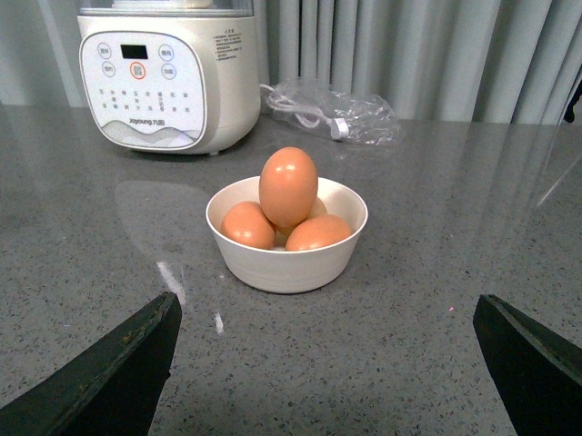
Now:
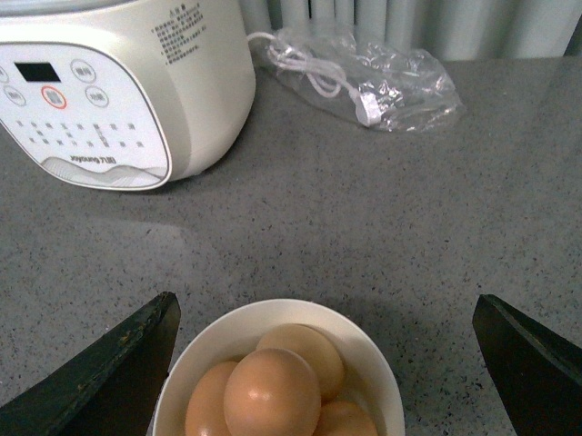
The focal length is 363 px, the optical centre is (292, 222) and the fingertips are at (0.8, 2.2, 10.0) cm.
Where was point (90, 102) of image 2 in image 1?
[162, 75]
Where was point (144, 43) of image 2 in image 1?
[207, 42]
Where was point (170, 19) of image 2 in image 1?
[224, 34]
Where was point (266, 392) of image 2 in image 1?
[289, 169]
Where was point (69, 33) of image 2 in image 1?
[166, 27]
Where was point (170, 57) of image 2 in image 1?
[219, 56]
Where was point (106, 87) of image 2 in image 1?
[177, 65]
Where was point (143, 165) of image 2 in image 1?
[183, 128]
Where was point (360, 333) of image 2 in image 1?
[339, 186]
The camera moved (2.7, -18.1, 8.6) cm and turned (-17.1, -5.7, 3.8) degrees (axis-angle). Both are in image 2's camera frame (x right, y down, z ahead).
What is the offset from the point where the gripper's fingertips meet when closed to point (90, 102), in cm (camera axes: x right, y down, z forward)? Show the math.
Same point in image 1: (162, 75)
Lens distortion: small
With the camera's turn undone = (162, 75) rotated by (17.1, 5.7, -3.8) degrees = (167, -55)
Shift in y = -55 - 102 = -157 px
Pixels from centre = -55 - 222 = -277 px
Depth = (focal length × move down - pixels from centre × move ahead) / shift = (363 × (-18.1) - (-277) × 8.6) / (-157) = (-6570.3 - (-2382.2)) / (-157) = -4188.1 / (-157) = 26.7 cm
Right of the camera ≈ -15.0 cm
Down from the camera ≈ -9.0 cm
Offset = (right, down, depth) - fingertips = (-15.0, -9.0, 26.7) - (0.8, 2.2, 10.0) = (-15.8, -11.2, 16.7) cm
If I closed now, would that point be between the fingertips? no
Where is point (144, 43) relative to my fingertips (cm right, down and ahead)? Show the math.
Same point in image 1: (207, 42)
Lens distortion: small
With the camera's turn undone = (207, 42) rotated by (17.1, 5.7, -3.8) degrees = (212, -108)
Shift in y = -108 - 43 = -151 px
Pixels from centre = -108 - 222 = -330 px
Depth = (focal length × move down - pixels from centre × move ahead) / shift = (363 × (-18.1) - (-330) × 8.6) / (-151) = (-6570.3 - (-2838)) / (-151) = -3732.3 / (-151) = 24.7 cm
Right of the camera ≈ -10.2 cm
Down from the camera ≈ -12.4 cm
Offset = (right, down, depth) - fingertips = (-10.2, -12.4, 24.7) - (0.8, 2.2, 10.0) = (-11.0, -14.6, 14.7) cm
If I closed now, would that point be between the fingertips? no
